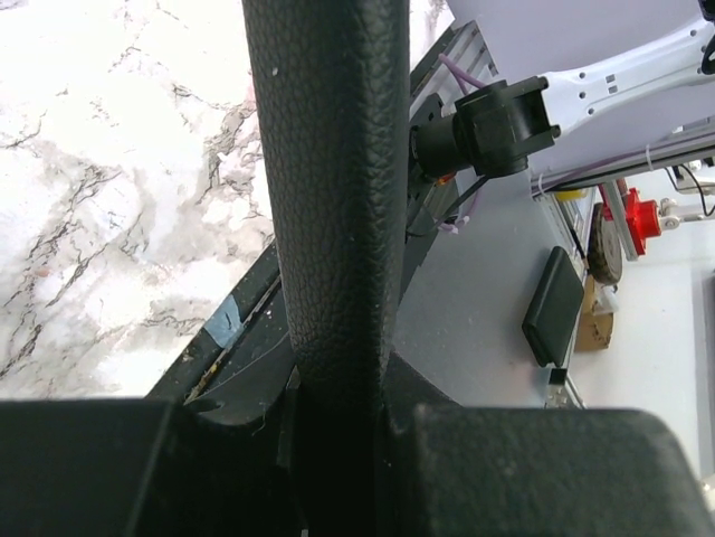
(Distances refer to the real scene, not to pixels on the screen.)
What's the length of the vector from pixel [339, 379] to pixel [19, 322]? 23.0 centimetres
what is distance of pixel [413, 261] to the camera 48.9 centimetres
Which one is closer up, pixel [334, 375] or pixel [127, 34]? pixel [334, 375]
Is pixel [136, 316] out past 60 centimetres from the camera? no
does pixel [587, 85] sit further than 30 centimetres away from the lens yes
Based on this photo, what's the distance between pixel [334, 375] and pixel [127, 34]? 31.1 centimetres
Pick the nearer of pixel [339, 379] and pixel [19, 322]. pixel [339, 379]
